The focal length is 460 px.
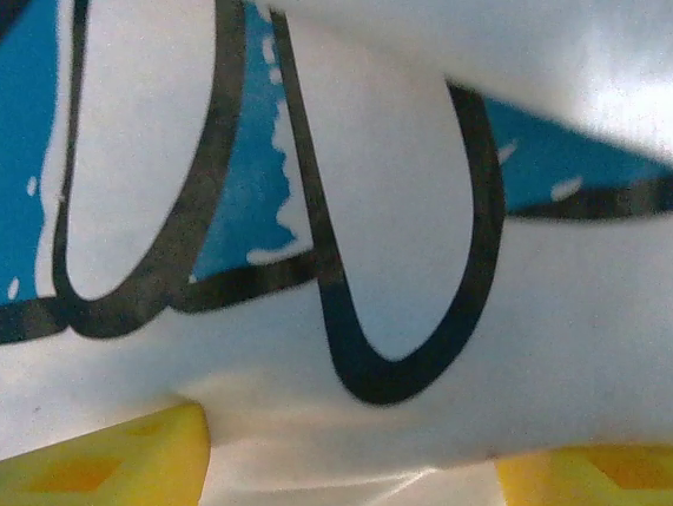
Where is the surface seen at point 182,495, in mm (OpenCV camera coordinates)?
(-27, 42, 79)

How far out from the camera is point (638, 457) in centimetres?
6.9

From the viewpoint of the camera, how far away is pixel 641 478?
0.219ft

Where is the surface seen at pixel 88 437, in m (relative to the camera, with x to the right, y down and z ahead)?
(-0.041, 0.031, 0.077)

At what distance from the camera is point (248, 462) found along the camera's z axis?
0.097m

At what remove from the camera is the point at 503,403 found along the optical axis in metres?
0.085

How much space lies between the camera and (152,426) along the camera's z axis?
8.1 centimetres

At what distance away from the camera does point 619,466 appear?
68mm

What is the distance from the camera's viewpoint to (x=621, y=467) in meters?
0.068

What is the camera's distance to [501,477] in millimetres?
89

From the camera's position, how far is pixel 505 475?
0.286 feet

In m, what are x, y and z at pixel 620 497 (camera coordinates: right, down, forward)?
(0.036, 0.031, 0.057)
